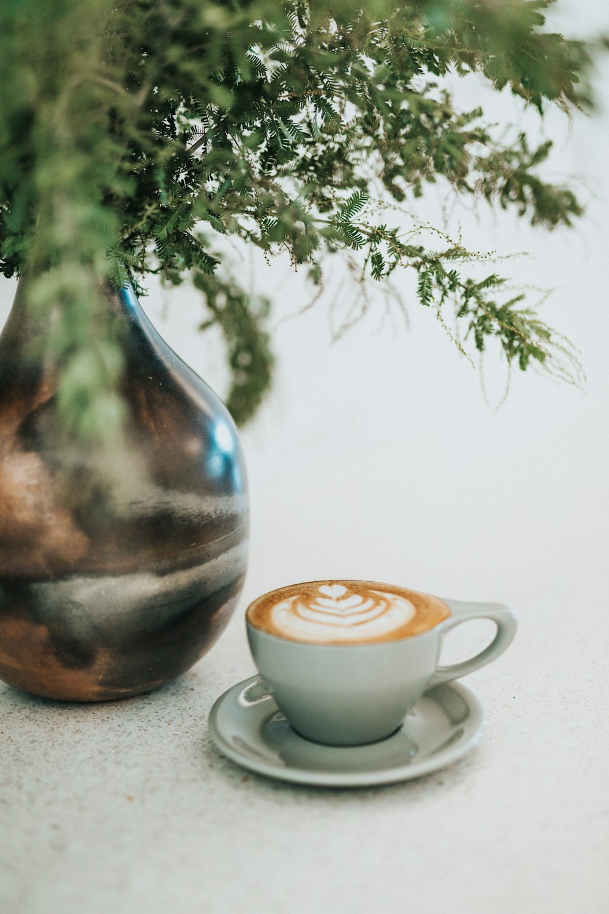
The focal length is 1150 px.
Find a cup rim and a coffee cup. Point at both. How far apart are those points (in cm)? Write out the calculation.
Cup rim: pixel (347, 643), depth ≈ 59.4 cm
Coffee cup: pixel (359, 654), depth ≈ 59.4 cm
Offset in the image plane ≈ 0.8 cm
Depth offset = 59.4 - 59.4 = 0.0 cm
Distance = √(offset in the image plane² + depth offset²) = √(0.8² + 0.0²) = 0.8 cm
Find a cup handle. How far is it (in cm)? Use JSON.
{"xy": [489, 651], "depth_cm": 64.7}
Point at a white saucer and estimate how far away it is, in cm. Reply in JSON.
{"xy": [346, 764], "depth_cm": 61.8}
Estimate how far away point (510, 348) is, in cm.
65.5
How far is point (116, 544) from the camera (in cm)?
64.1
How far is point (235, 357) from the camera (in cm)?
84.4
